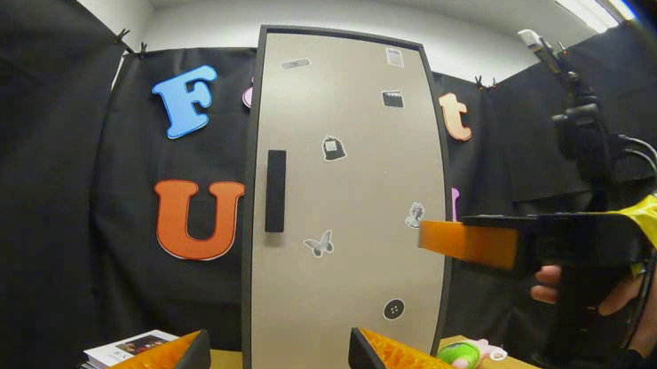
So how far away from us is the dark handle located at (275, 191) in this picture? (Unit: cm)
45.4 centimetres
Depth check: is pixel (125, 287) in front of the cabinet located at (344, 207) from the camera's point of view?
nope
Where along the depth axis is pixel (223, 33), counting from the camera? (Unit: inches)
55.4 inches
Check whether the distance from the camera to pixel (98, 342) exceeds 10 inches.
yep
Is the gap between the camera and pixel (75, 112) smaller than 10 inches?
nope
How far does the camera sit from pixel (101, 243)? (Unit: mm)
702 millimetres
